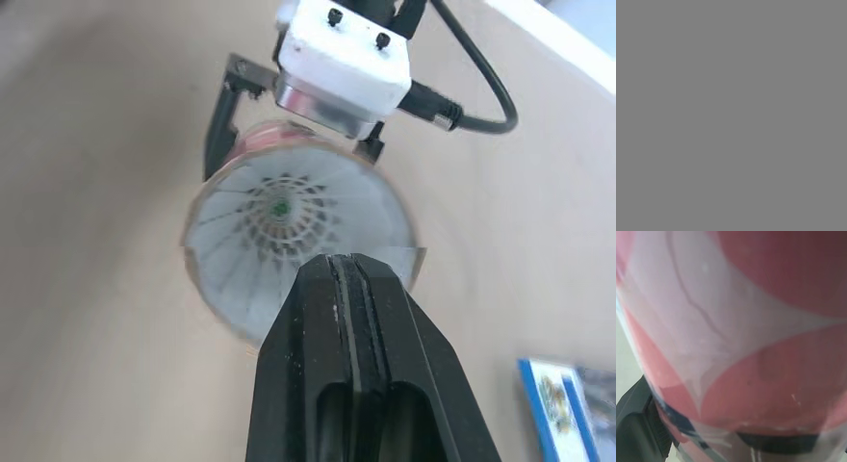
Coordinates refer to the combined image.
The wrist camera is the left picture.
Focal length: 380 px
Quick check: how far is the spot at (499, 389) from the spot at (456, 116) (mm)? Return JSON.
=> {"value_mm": 208}
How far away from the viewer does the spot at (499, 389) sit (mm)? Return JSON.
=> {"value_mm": 267}
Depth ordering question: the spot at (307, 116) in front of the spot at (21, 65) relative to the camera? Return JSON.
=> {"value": true}
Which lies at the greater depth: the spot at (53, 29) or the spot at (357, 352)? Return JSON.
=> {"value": "spot at (53, 29)"}
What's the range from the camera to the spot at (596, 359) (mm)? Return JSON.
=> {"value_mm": 313}
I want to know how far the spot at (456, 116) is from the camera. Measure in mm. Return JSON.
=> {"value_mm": 159}
